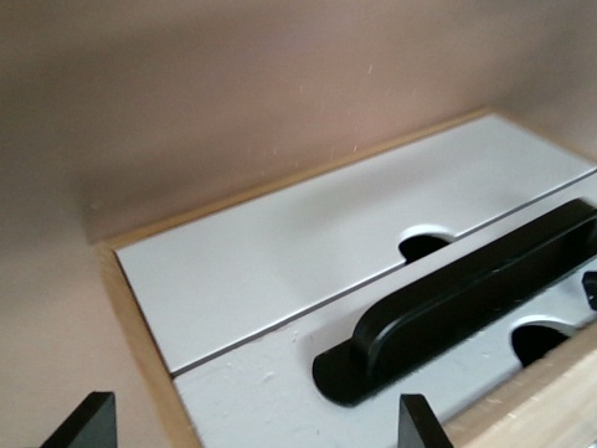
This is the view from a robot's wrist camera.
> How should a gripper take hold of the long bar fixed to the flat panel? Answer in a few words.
Close the jaws across its narrow width.
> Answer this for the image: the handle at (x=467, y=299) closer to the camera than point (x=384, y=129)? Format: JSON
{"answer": true}
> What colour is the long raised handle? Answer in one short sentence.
The handle is black.
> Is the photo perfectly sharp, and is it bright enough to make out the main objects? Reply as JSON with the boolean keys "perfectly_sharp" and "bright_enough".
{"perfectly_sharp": false, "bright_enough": true}
